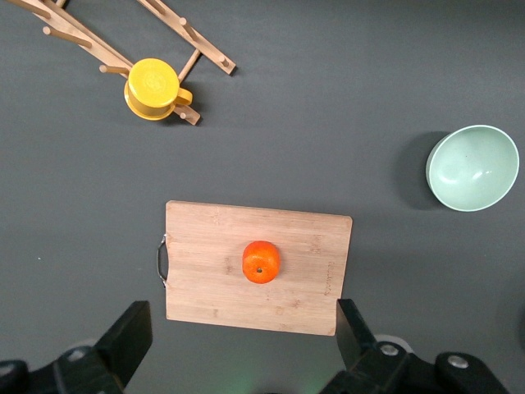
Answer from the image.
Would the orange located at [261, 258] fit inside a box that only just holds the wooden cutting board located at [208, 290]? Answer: yes
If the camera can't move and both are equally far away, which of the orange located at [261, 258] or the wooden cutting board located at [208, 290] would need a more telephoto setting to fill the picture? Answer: the orange
